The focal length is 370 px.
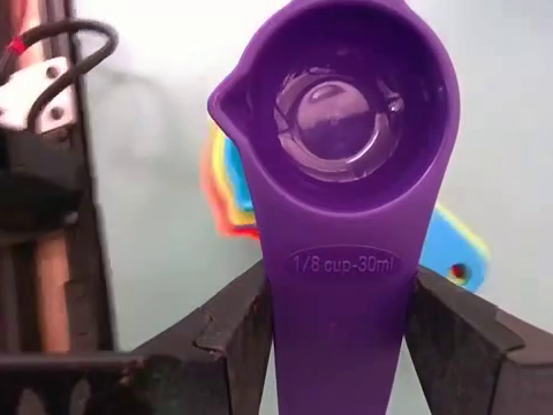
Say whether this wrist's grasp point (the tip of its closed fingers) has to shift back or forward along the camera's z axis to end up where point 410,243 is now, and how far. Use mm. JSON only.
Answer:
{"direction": "back", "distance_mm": 23}

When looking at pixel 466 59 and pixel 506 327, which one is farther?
pixel 466 59

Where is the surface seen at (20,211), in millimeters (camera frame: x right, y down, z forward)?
(-144, 2, 219)

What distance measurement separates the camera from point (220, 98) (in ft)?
0.267

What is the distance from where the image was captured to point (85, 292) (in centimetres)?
23.5

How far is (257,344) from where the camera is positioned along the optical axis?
8.0 centimetres

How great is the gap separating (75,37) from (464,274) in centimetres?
29.0

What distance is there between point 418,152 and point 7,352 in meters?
0.271

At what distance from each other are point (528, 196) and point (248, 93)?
19.5 cm

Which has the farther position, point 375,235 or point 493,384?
point 375,235

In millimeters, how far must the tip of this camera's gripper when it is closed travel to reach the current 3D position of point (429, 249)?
69

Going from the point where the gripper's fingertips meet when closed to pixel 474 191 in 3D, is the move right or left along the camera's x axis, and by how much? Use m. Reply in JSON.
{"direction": "right", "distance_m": 0.099}

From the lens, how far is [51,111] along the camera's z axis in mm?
251

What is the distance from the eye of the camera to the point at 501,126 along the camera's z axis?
0.711 ft

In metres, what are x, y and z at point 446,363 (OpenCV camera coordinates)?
(0.035, 0.032, 0.074)

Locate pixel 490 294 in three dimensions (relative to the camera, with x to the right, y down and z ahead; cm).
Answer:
(12.0, 4.9, 20.1)

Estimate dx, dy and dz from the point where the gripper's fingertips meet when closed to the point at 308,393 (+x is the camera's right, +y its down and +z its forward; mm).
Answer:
(-9, 35, 1)

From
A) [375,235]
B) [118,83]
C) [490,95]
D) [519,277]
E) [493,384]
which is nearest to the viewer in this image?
[493,384]

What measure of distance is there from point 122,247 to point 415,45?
0.724 feet

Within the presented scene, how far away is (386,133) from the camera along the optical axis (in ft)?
0.308

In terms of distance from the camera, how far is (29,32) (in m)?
0.252

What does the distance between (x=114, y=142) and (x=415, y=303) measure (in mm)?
239

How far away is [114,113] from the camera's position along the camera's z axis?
0.270 meters

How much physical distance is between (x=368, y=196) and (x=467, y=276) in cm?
9.6

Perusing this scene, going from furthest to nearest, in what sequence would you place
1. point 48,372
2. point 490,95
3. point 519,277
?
point 490,95 → point 519,277 → point 48,372

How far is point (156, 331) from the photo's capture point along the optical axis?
234 millimetres

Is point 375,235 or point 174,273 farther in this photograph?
point 174,273
